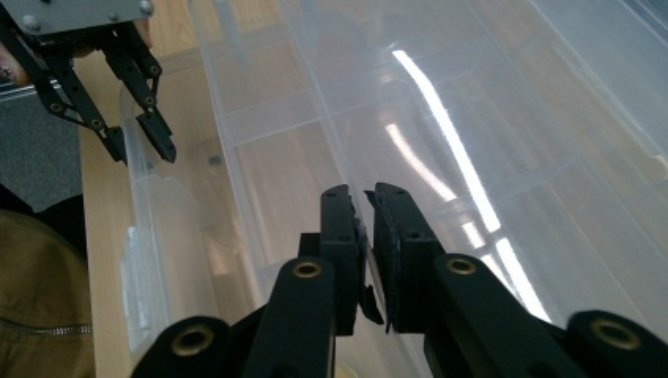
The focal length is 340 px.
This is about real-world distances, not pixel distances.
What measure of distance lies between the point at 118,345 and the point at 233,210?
0.140 meters

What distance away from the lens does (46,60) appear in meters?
0.207

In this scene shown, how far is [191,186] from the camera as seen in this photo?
33.0 cm

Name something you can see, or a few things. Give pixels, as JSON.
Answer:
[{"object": "lid", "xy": [331, 134]}]

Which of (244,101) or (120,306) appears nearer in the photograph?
(120,306)

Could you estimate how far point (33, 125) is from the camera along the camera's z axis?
1111mm

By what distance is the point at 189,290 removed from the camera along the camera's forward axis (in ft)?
0.932

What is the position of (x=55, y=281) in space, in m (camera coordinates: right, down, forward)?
(-0.257, 0.086, 0.315)

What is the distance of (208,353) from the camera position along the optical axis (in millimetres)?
53

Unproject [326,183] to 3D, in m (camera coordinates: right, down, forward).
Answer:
(-0.006, -0.005, 0.319)

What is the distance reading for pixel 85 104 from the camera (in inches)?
8.79

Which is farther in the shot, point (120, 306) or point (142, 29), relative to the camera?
point (120, 306)

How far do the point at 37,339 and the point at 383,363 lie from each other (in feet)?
0.953

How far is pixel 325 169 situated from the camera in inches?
12.86

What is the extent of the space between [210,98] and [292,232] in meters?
0.182

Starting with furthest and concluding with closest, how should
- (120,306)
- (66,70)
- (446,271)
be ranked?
(120,306) → (66,70) → (446,271)

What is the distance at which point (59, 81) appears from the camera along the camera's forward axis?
0.213 metres

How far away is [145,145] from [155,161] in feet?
0.046
